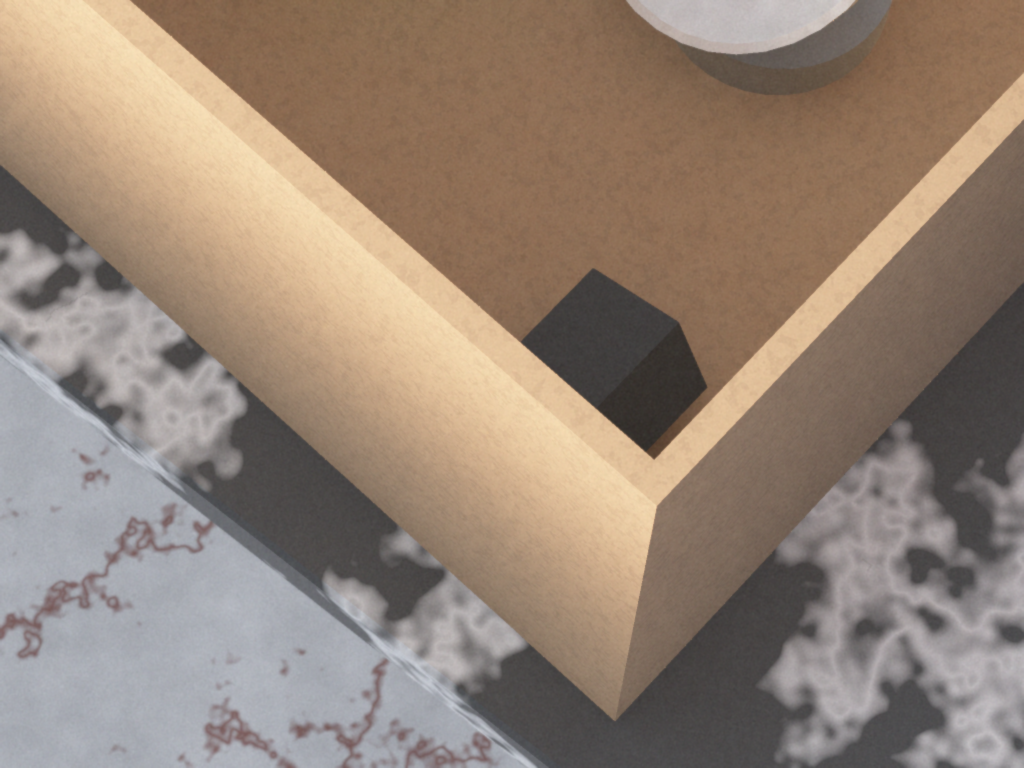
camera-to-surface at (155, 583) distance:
1529 millimeters
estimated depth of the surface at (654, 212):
855 millimeters
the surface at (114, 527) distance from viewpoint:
1538 millimeters
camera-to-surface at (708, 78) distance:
869 millimeters
